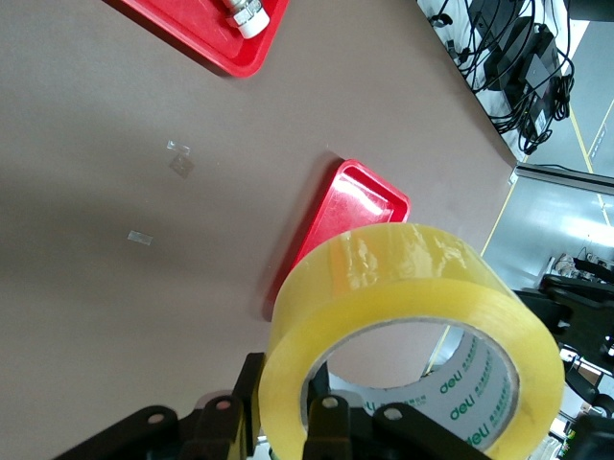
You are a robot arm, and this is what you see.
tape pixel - <412, 317>
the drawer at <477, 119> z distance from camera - not visible
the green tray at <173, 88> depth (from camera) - no green tray in this image
